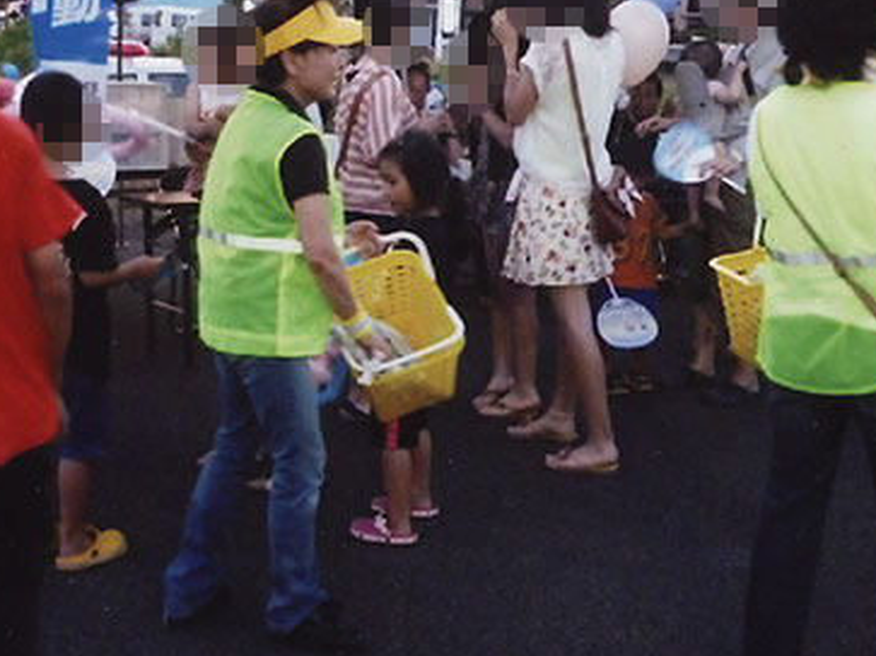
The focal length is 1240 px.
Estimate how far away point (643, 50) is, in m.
5.09
